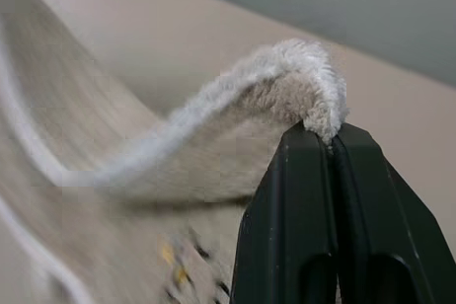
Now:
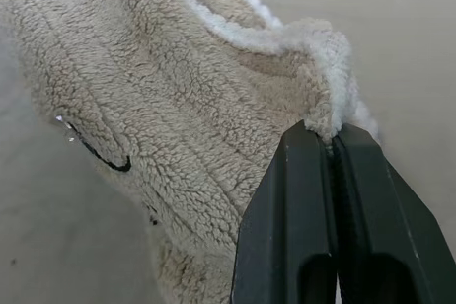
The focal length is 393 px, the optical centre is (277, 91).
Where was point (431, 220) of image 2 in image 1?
on the gripper
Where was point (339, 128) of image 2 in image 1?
on the gripper
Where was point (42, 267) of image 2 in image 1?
out of view
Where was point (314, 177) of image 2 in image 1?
on the gripper
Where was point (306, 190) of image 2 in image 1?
on the gripper
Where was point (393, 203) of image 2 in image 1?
on the gripper
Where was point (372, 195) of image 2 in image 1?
on the gripper
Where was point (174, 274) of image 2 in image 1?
out of view
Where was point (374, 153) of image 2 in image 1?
on the gripper
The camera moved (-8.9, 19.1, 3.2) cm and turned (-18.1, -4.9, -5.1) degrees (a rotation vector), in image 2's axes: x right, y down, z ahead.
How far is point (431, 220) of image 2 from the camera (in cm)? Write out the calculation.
Same point in image 1: it moves with the camera, so can't triangulate
Estimated depth ≈ 6.5 cm
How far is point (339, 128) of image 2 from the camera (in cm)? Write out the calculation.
Same point in image 1: it moves with the camera, so can't triangulate
Estimated depth ≈ 8.3 cm
